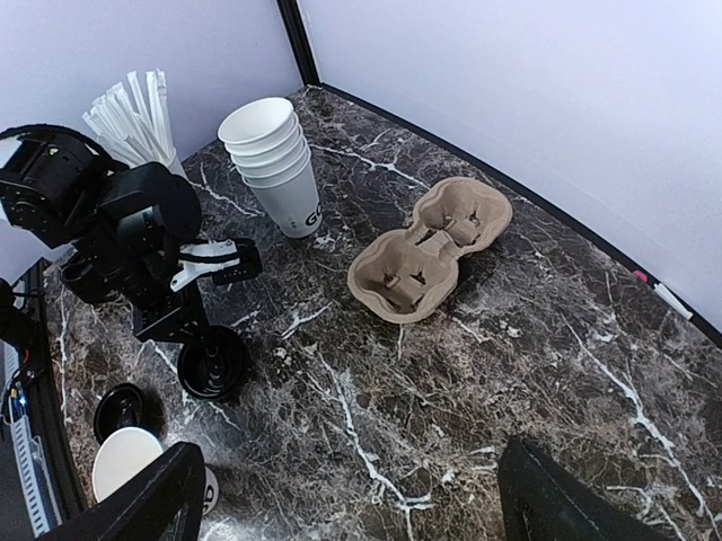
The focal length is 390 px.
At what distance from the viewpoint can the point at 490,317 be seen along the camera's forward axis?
399mm

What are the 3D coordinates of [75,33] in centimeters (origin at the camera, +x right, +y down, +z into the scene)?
(-47.8, -41.3, 46.3)

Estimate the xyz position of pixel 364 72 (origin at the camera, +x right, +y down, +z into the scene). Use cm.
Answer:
(2.7, -37.3, 66.1)

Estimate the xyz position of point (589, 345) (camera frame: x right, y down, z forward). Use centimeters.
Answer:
(25.5, 7.9, 35.4)

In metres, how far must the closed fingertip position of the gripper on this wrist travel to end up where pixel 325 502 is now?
0.285

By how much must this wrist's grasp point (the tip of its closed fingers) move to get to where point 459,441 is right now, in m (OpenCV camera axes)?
(0.103, 0.110, 0.240)

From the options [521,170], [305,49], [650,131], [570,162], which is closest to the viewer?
[650,131]

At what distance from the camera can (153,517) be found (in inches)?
2.54

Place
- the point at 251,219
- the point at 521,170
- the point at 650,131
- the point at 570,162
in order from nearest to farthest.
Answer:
the point at 650,131 → the point at 570,162 → the point at 521,170 → the point at 251,219

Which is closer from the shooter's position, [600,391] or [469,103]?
[600,391]

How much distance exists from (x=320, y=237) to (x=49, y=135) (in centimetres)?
35.1

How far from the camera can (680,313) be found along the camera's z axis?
13.44 inches

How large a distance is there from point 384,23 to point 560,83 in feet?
1.010

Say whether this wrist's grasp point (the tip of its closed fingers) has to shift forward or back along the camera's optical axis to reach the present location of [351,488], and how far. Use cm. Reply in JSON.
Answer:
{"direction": "forward", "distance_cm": 23.3}

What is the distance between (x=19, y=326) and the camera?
18.67 inches

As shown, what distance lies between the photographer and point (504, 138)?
1.608 ft

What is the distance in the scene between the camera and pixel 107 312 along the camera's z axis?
516mm

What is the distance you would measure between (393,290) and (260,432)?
21.6 cm

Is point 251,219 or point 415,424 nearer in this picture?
point 415,424

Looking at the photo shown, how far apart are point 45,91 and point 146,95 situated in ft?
0.735

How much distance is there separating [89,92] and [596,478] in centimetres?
92.4

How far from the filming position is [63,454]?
38.7cm

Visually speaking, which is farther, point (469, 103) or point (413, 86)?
point (413, 86)

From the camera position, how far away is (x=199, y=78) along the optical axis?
67.4cm

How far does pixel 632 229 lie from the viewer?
1.272 feet

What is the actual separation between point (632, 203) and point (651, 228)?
38mm

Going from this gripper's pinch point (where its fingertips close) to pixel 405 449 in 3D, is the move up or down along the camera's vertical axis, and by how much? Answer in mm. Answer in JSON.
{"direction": "down", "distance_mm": 118}
